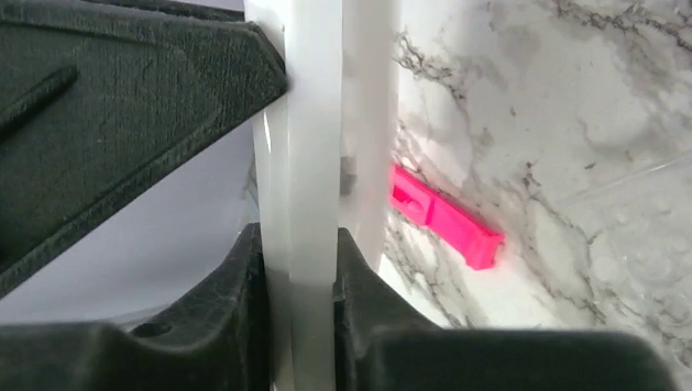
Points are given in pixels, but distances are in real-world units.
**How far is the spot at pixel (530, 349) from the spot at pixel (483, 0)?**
They're about 297 millimeters apart.

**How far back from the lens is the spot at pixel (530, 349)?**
Approximately 33 millimeters.

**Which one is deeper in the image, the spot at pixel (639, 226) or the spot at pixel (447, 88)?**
The more distant is the spot at pixel (447, 88).

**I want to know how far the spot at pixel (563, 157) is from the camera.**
Somewhere near 264 millimeters.

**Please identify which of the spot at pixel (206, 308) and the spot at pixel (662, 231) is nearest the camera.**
The spot at pixel (206, 308).

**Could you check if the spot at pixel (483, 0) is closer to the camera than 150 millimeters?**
No.

